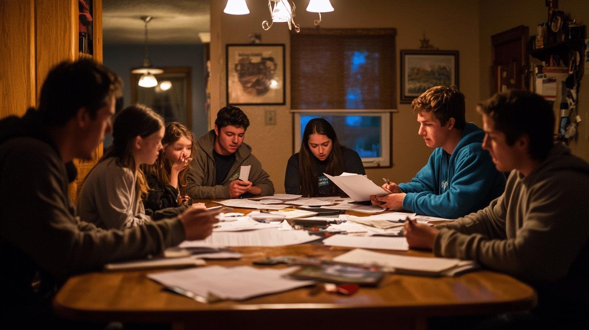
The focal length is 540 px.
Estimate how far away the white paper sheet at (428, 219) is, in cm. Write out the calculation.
Endpoints: (408, 216), (452, 221)
Real size ~ 19.1 cm
Size in the image = sqrt((452 - 408)**2 + (221 - 216)**2) = 44 px
Depth = focal length * real size / size in the image = 540 * 19.1 / 44 = 234.4 cm
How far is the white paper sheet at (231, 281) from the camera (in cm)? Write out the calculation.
Endpoints: (163, 285), (313, 281)
Real size ~ 33.7 cm
Size in the image = sqrt((313 - 163)**2 + (285 - 281)**2) = 150 px
Depth = focal length * real size / size in the image = 540 * 33.7 / 150 = 121.3 cm
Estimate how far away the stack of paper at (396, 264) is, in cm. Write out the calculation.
Endpoints: (337, 256), (469, 270)
Real size ~ 34.3 cm
Size in the image = sqrt((469 - 337)**2 + (270 - 256)**2) = 133 px
Depth = focal length * real size / size in the image = 540 * 34.3 / 133 = 139.3 cm
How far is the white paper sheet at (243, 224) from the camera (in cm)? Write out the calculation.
Endpoints: (213, 230), (279, 224)
Real size ~ 25.0 cm
Size in the image = sqrt((279 - 213)**2 + (230 - 224)**2) = 66 px
Depth = focal length * real size / size in the image = 540 * 25.0 / 66 = 204.5 cm
